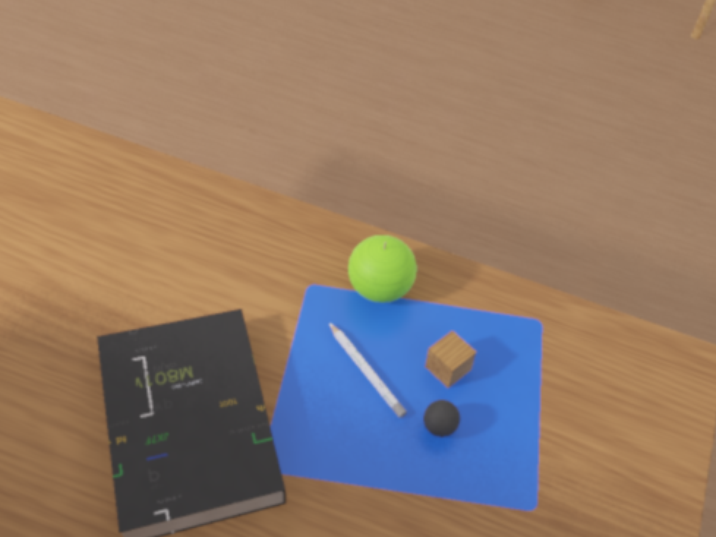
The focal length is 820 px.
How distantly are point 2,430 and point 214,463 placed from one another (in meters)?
0.226

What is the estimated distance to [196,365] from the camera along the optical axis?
88.7 cm

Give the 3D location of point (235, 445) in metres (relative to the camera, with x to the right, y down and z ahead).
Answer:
(-0.121, 0.176, 0.830)

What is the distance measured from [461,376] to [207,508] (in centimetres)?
31.1

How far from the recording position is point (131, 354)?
0.892 meters

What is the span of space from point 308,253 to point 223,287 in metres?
0.113

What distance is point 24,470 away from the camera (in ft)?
2.762

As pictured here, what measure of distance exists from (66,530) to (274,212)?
0.451m

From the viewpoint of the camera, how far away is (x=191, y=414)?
33.44 inches

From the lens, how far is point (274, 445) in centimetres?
83.2

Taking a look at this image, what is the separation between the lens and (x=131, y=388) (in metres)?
0.866

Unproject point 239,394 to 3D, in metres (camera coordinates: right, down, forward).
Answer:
(-0.122, 0.131, 0.866)

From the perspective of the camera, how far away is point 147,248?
1028 mm

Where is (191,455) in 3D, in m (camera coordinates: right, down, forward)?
(-0.162, 0.183, 0.821)

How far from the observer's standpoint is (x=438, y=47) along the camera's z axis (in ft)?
7.668

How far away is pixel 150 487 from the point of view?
0.799 metres

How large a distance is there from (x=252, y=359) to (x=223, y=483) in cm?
14.3
